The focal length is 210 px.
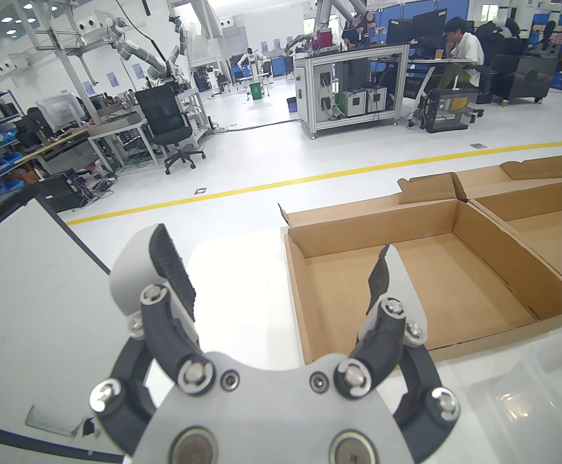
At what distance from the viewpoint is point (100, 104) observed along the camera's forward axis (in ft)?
10.947

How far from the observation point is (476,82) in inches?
87.32

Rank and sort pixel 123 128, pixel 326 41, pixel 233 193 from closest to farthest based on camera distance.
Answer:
pixel 233 193 < pixel 326 41 < pixel 123 128

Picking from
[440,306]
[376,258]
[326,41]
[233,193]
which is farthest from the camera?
[326,41]

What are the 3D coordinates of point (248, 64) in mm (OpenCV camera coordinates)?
(-674, -4603, 5492)

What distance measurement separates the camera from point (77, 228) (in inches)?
84.10

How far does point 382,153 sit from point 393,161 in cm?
21.2

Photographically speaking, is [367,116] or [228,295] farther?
[367,116]

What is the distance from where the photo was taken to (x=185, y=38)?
332.8 centimetres

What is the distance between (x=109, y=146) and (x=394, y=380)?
4.387 m

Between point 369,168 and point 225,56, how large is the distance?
19.261 ft

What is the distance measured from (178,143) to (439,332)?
344.0cm

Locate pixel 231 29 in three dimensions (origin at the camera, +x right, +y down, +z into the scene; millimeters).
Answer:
(-1075, -5251, 5048)

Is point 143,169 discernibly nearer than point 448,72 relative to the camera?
No

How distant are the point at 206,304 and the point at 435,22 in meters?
3.488

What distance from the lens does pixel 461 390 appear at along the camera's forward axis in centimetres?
21.3

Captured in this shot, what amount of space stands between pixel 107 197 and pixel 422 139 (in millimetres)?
3887

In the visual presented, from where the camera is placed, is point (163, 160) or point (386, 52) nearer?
point (386, 52)

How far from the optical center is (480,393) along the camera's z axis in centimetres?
20.7

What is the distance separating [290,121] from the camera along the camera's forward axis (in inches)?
143.08

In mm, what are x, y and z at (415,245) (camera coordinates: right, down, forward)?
(258, 20, 375)

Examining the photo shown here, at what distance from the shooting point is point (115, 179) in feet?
9.851

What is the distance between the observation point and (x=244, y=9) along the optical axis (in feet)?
15.456
